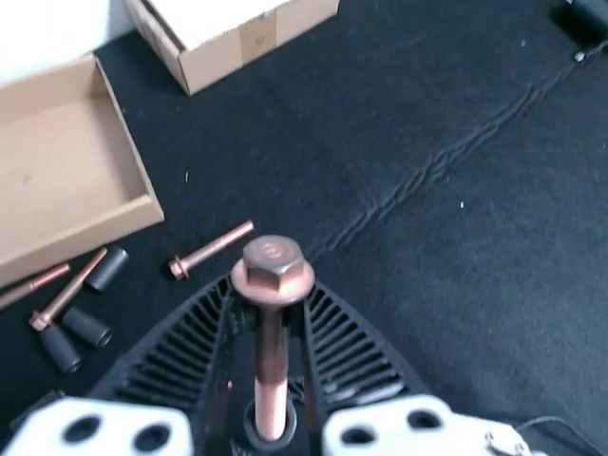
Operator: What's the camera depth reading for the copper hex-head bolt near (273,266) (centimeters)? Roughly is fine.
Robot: 11 centimeters.
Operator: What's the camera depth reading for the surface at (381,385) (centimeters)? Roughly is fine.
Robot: 9 centimeters.
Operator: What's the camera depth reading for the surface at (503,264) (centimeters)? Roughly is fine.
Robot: 34 centimeters.
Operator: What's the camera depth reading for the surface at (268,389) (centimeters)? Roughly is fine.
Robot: 15 centimeters.
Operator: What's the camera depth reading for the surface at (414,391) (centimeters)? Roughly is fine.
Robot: 8 centimeters.
